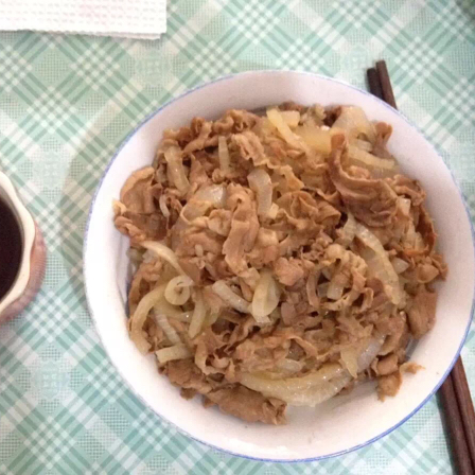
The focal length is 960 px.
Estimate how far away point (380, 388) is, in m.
0.489
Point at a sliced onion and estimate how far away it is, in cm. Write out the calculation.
Location: (312, 381)
Edges: (249, 388), (375, 357)
Size in pixels = √((375 − 249)² + (388 − 357)²) = 130 px
Real size ≈ 6.5 cm
Distance = focal length × real size ÷ size in pixels = 960 × 6.5 ÷ 130 = 48.0 cm
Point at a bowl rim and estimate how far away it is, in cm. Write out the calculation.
Location: (353, 88)
Edges: (146, 117), (417, 409)
Size in pixels = √((417 − 146)² + (409 − 117)²) = 398 px
Real size ≈ 20.0 cm
Distance = focal length × real size ÷ size in pixels = 960 × 20.0 ÷ 398 = 48.2 cm
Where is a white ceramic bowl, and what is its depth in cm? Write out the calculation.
Location: (338, 411)
Edges: (132, 135), (418, 408)
Size in pixels = √((418 − 132)² + (408 − 135)²) = 395 px
Real size ≈ 20.0 cm
Distance = focal length × real size ÷ size in pixels = 960 × 20.0 ÷ 395 = 48.6 cm
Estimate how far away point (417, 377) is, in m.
0.488
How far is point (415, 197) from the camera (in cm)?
48.5
